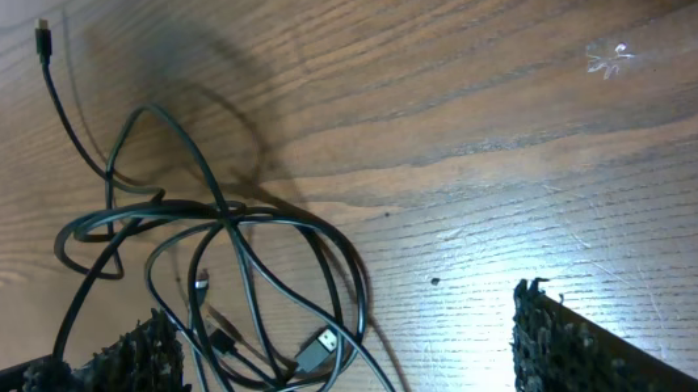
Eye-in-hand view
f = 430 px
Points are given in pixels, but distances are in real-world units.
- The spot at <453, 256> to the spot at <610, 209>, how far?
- 73 millimetres
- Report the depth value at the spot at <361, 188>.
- 233 millimetres
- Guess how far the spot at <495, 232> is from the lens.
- 206 millimetres
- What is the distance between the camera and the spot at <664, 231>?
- 175 millimetres
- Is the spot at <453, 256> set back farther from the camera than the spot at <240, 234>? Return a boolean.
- false
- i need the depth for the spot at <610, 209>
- 182 millimetres
